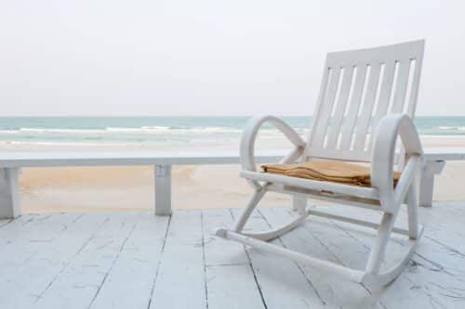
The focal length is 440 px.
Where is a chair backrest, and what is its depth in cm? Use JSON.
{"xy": [363, 97], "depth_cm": 188.4}
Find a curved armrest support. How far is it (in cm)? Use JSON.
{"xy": [389, 155], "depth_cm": 128.2}
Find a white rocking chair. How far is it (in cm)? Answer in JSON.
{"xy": [350, 139], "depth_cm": 187.1}
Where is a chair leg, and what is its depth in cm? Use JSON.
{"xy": [380, 243], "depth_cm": 137.5}
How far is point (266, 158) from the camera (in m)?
2.13
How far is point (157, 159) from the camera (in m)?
2.10
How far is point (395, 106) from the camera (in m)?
1.75
